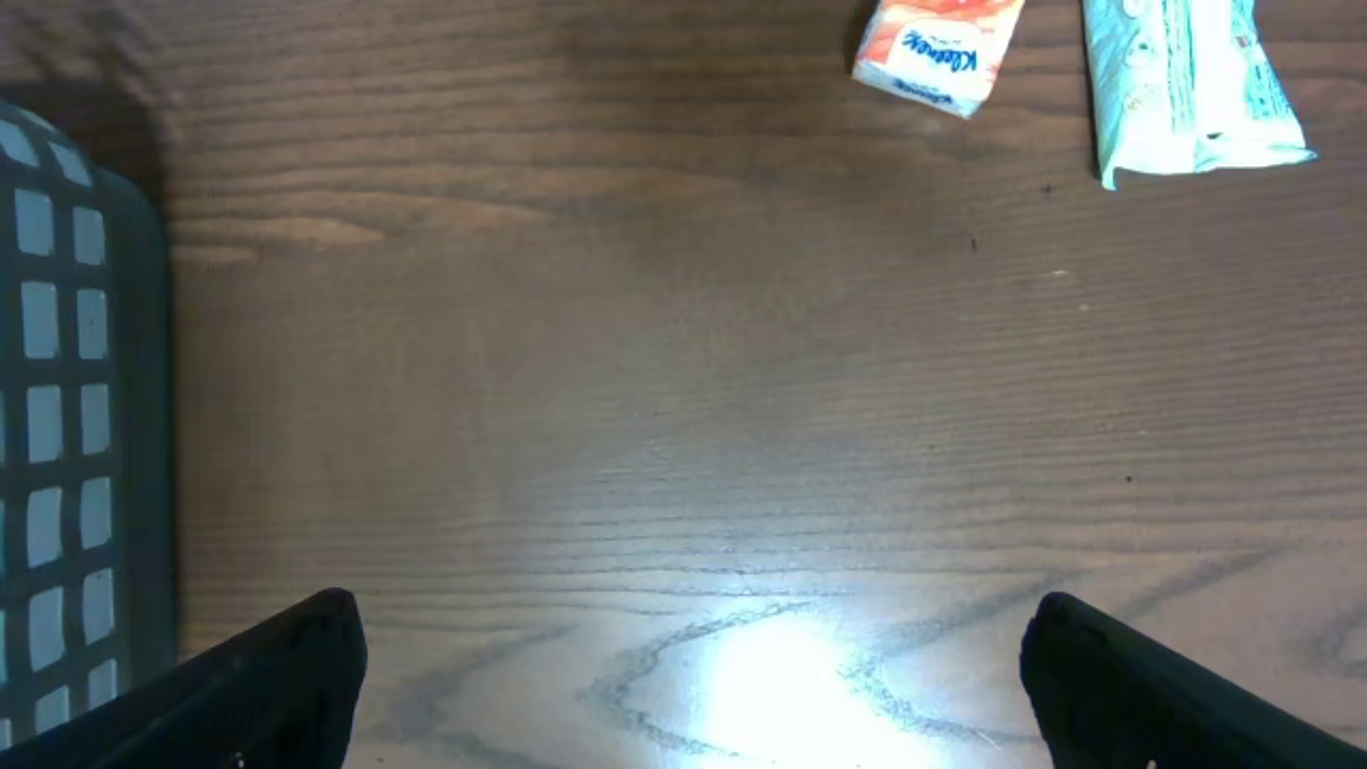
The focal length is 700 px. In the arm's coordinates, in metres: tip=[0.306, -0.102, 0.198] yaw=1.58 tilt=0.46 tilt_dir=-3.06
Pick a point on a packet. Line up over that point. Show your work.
Packet: pixel (1192, 107)
Spot straight below the gripper: (705, 464)
Gap right in the picture ≈ 0.192 m
Gap up in the picture ≈ 0.144 m
Picture right, in the arm's axes = (cos(yaw), sin(yaw)) = (cos(1.58), sin(1.58)) = (-0.009, 1.000)
Picture up, in the arm's axes = (-sin(yaw), cos(yaw)) = (-1.000, -0.009)
Move = gap right · picture right + gap up · picture up = 0.192 · (-0.009, 1.000) + 0.144 · (-1.000, -0.009) = (-0.146, 0.191) m
New position = tip + move = (0.306, -0.102) + (-0.146, 0.191) = (0.160, 0.089) m
Distance to move = √((-0.146)² + 0.191²) = 0.240 m
Already lined up (within 0.02 m)? 0.240 ≥ 0.02, so no
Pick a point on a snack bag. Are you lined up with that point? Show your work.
Snack bag: pixel (932, 50)
Spot straight below the gripper: (705, 464)
Gap right in the picture ≈ 0.088 m
Gap up in the picture ≈ 0.164 m
Picture right, in the arm's axes = (cos(yaw), sin(yaw)) = (cos(1.58), sin(1.58)) = (-0.009, 1.000)
Picture up, in the arm's axes = (-sin(yaw), cos(yaw)) = (-1.000, -0.009)
Move = gap right · picture right + gap up · picture up = 0.088 · (-0.009, 1.000) + 0.164 · (-1.000, -0.009) = (-0.165, 0.087) m
New position = tip + move = (0.306, -0.102) + (-0.165, 0.087) = (0.141, -0.015) m
Distance to move = √((-0.165)² + 0.087²) = 0.187 m
Lined up (within 0.02 m)? 0.187 ≥ 0.02, so no
